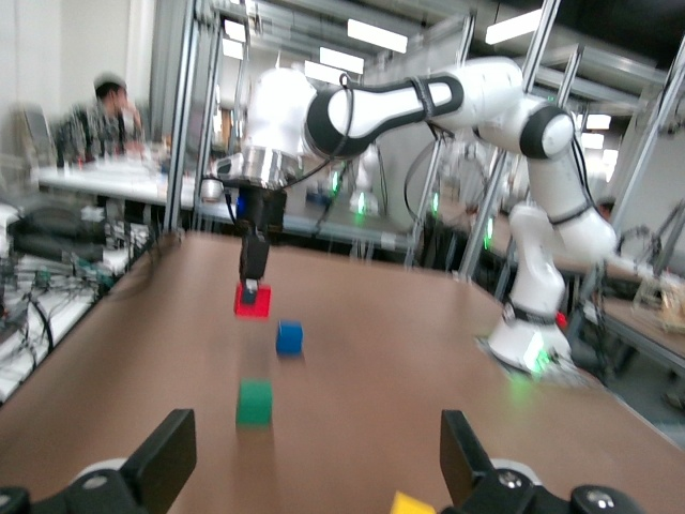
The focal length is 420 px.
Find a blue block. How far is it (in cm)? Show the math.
Pixel: (289, 342)
Edges: (287, 355), (292, 322)
Span in the image = √((292 - 287)² + (355 - 322)²) = 33 px
Real span ≈ 6.9 cm
Depth = focal length · real span / span in the image = 420 · 6.9 / 33 = 87.8 cm
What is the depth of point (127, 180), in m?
2.198
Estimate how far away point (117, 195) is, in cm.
200.1
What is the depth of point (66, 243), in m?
1.092
